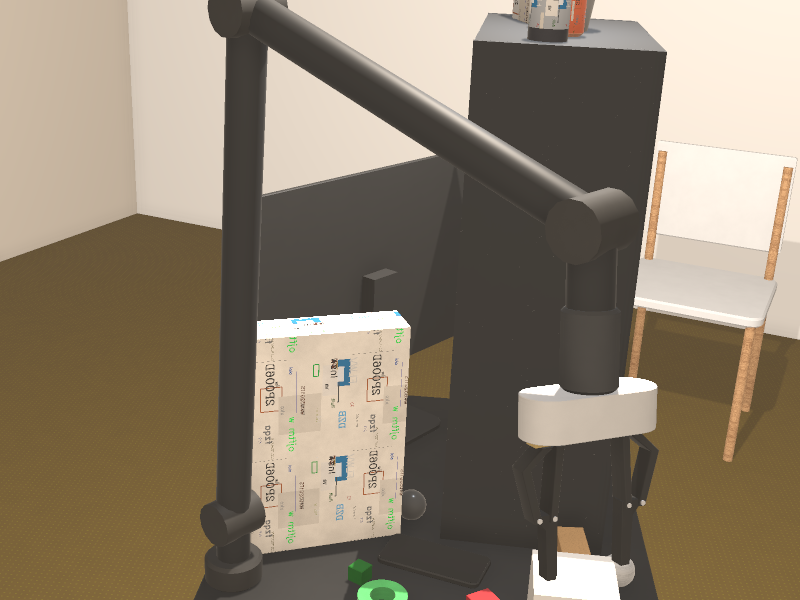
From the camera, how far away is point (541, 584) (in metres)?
1.199

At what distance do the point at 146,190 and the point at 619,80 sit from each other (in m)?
4.296

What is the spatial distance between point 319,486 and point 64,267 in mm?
3373

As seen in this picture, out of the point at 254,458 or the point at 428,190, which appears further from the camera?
the point at 428,190

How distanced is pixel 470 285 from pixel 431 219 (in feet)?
1.387

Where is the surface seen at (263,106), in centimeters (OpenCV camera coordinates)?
(-14.4, -20.4, 108.5)

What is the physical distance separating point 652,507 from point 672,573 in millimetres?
303

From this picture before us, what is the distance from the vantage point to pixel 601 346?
0.863 meters

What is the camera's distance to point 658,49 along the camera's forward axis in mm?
1192

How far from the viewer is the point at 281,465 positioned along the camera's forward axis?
4.384 feet

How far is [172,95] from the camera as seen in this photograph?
494.6 centimetres

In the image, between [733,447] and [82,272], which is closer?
[733,447]

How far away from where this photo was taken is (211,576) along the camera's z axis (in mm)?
1292

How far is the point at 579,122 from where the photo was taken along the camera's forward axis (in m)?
1.208

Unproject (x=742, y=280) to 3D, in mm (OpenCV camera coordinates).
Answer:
(1073, -61, 3226)

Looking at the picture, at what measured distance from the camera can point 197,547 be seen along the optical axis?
254.6 centimetres

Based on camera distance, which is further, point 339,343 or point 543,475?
point 339,343

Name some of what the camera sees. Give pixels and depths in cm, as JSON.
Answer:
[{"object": "ball", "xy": [412, 504], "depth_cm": 144.5}]
